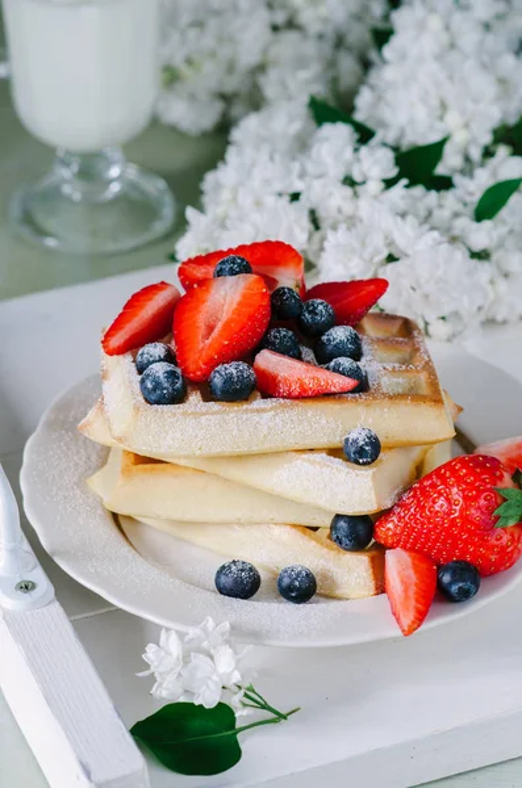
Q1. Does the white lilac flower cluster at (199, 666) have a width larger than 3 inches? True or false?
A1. False.

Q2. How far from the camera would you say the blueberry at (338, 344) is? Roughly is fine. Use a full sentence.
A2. Relative to the camera, the blueberry at (338, 344) sits at a depth of 23 inches.

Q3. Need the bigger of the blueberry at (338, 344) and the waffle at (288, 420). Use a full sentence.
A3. The bigger of the two, the blueberry at (338, 344) or the waffle at (288, 420), is the waffle.

